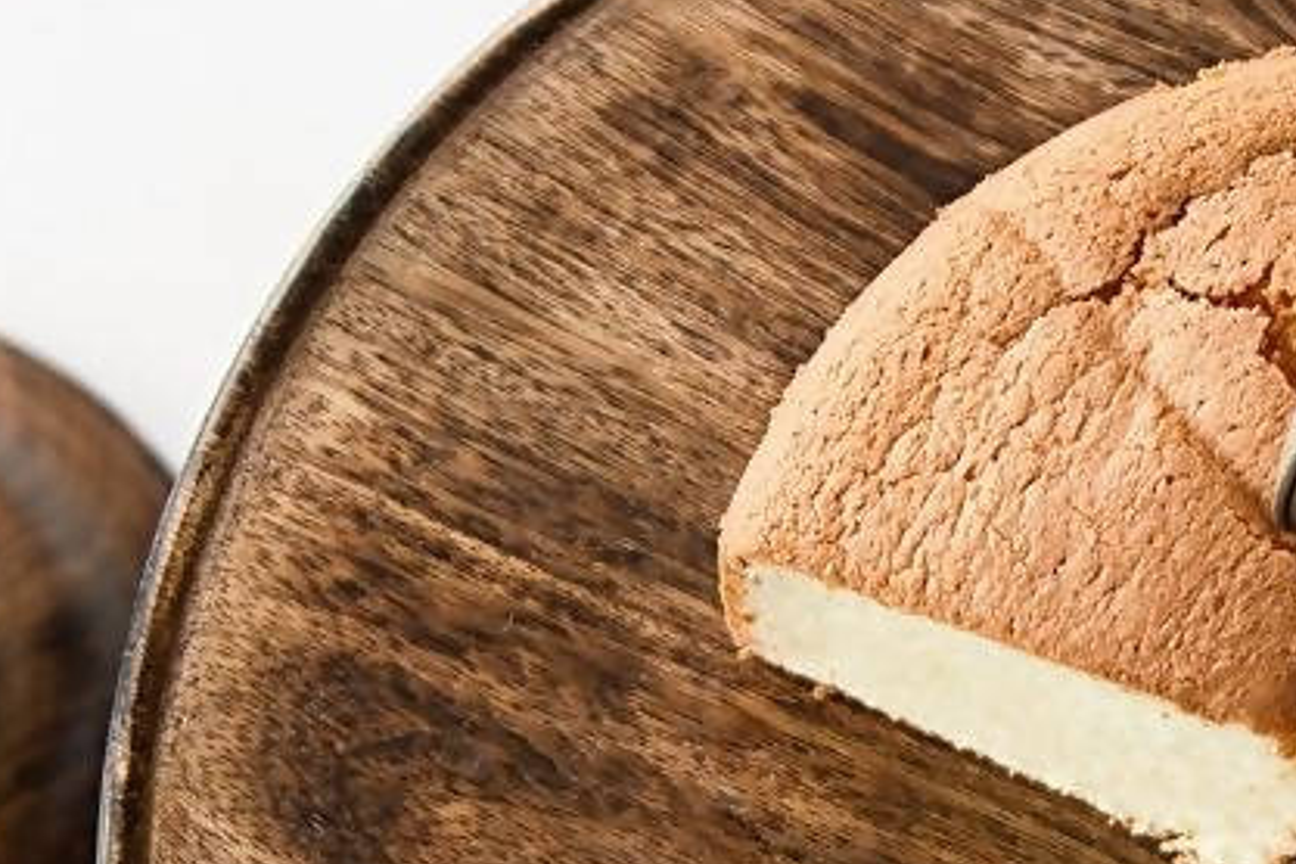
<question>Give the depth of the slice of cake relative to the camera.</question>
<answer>24.5 inches</answer>
